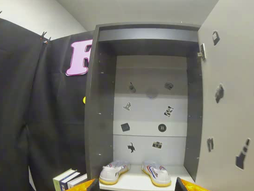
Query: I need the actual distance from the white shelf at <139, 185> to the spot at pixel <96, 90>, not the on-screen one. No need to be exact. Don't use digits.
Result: sixteen inches
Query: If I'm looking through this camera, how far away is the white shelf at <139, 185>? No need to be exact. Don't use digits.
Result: seventeen inches
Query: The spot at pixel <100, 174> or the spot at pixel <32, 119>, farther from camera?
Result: the spot at pixel <32, 119>
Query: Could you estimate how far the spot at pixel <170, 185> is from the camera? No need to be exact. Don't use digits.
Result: seventeen inches
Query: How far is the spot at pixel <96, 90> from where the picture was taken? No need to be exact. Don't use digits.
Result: twenty-one inches
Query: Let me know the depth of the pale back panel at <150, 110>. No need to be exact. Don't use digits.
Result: twenty-eight inches
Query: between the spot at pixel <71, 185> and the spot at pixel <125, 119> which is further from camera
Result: the spot at pixel <125, 119>
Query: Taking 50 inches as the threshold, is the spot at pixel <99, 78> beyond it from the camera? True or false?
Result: false
